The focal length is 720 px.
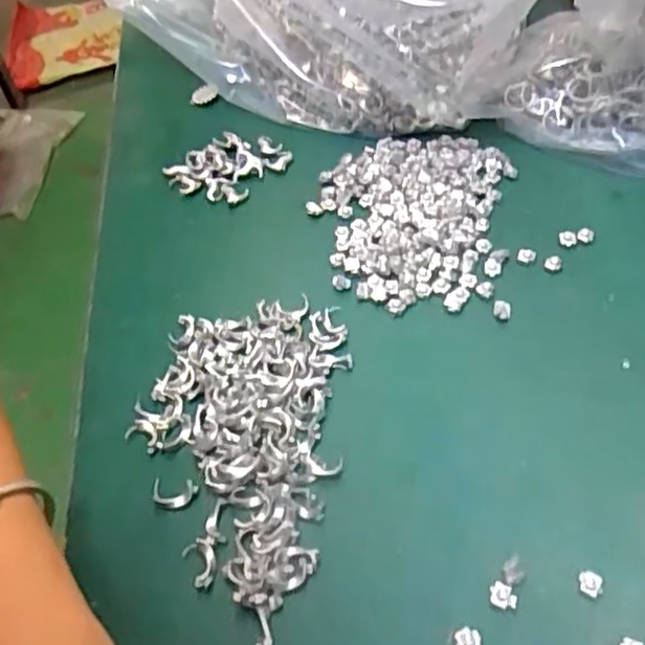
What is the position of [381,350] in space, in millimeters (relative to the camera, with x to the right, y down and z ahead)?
(31, 13, 380)

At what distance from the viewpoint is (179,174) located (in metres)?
0.466

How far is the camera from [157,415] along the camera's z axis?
0.366 meters

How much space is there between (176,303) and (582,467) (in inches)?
8.85

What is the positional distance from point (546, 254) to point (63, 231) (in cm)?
128.2

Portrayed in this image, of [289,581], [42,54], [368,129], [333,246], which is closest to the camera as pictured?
[289,581]

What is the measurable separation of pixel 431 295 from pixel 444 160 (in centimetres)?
11.0

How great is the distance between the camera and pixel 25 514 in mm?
296

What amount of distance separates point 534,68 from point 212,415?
0.305 m

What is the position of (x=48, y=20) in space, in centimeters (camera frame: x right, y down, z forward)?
(-77.9, -85.5, 191.4)

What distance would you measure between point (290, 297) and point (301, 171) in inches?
4.23

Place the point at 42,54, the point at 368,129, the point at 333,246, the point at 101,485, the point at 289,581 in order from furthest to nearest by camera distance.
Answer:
the point at 42,54
the point at 368,129
the point at 333,246
the point at 101,485
the point at 289,581

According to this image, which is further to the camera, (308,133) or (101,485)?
(308,133)

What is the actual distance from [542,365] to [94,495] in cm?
22.7

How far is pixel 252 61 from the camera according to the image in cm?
51.9

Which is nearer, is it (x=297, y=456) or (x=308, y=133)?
(x=297, y=456)

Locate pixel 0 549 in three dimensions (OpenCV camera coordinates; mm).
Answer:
(-119, 81, 279)

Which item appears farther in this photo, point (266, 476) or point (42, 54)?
point (42, 54)

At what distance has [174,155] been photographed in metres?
0.481

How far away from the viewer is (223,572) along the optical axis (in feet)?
1.052

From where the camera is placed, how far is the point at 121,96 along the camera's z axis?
0.542 m

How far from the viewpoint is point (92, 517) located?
1.141 ft

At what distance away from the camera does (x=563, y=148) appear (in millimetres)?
451
